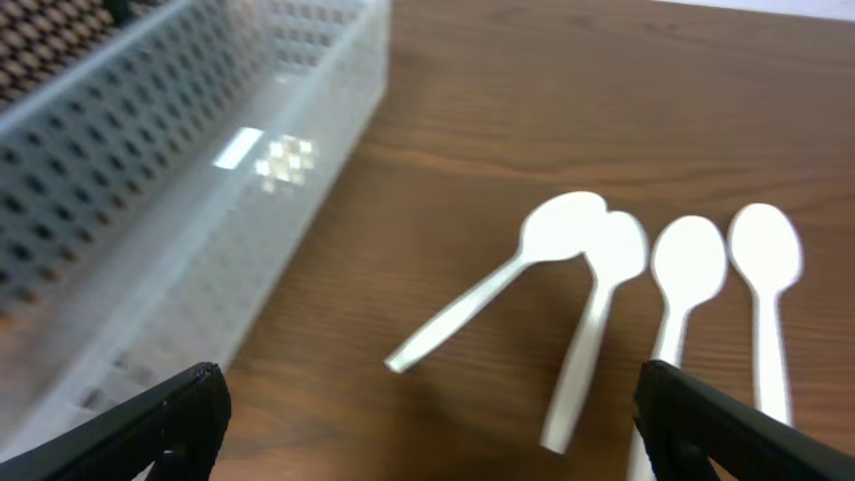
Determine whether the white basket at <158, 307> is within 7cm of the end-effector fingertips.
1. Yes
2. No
2
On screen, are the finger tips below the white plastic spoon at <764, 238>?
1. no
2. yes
2
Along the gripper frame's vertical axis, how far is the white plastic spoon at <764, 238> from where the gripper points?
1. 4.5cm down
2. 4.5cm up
1
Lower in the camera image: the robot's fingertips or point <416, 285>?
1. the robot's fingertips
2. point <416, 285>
1
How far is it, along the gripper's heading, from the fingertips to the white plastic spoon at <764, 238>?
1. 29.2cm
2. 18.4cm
2
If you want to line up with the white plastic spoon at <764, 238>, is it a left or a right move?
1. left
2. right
2
